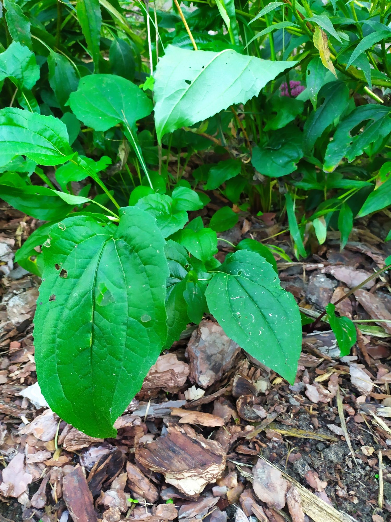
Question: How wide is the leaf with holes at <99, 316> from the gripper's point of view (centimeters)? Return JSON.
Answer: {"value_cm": 8.5}

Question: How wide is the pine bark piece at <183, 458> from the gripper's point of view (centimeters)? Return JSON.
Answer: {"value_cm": 4.9}

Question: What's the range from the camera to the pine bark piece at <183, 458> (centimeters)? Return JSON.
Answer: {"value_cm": 30.1}

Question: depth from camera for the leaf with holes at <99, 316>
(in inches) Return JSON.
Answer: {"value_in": 9.5}

